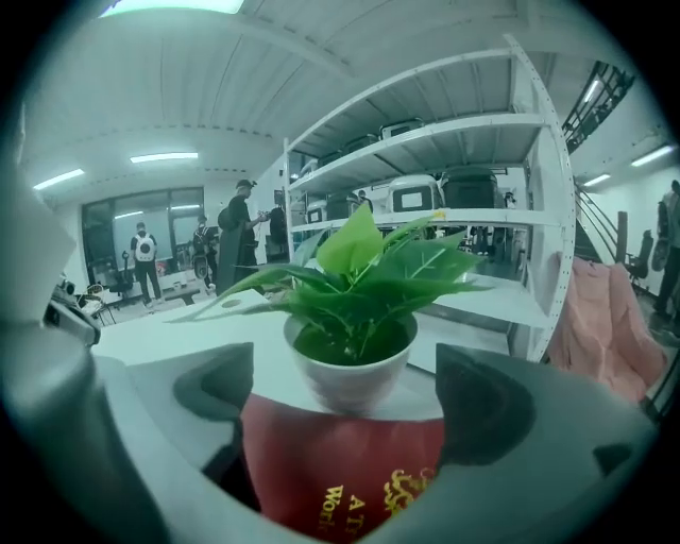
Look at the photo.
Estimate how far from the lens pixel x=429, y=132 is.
54.3 cm
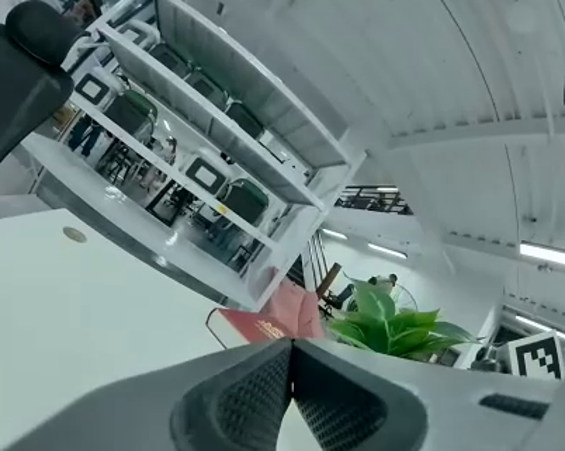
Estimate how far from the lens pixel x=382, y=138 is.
221.3 cm
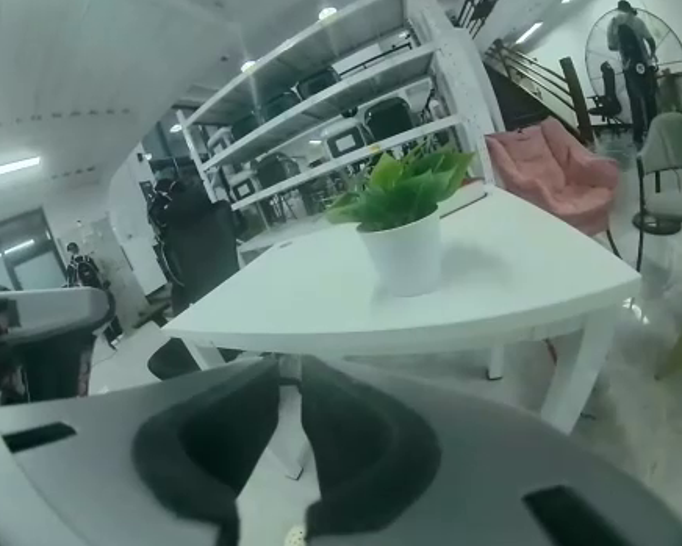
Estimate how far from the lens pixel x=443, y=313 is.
25.6 cm
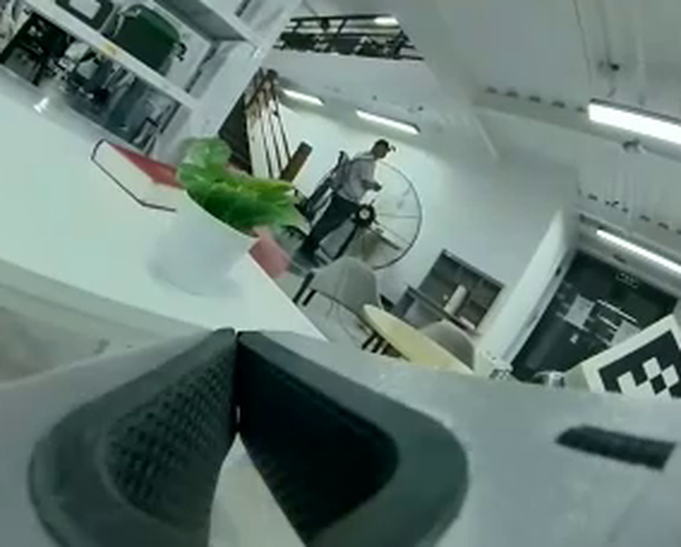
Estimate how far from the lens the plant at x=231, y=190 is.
38.0 cm
